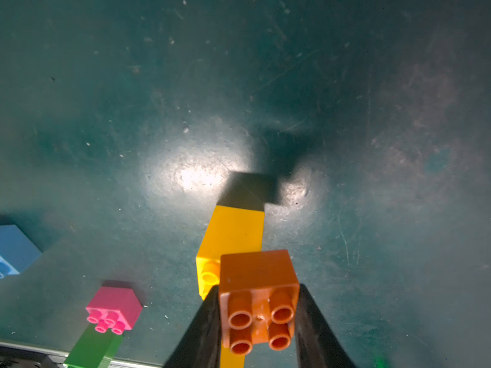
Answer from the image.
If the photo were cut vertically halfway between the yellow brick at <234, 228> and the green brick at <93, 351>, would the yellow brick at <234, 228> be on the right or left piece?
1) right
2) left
1
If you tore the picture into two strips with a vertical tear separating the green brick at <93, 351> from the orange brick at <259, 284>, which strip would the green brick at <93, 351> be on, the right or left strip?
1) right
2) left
2
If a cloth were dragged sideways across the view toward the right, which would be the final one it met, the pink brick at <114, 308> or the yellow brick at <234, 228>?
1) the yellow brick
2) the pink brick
1
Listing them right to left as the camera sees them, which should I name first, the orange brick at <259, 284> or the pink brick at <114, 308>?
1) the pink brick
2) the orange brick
2
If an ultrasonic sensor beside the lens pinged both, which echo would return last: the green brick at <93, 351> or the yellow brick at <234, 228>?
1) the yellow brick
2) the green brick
2
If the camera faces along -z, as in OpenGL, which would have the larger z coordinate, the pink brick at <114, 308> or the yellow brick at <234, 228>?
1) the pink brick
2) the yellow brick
2
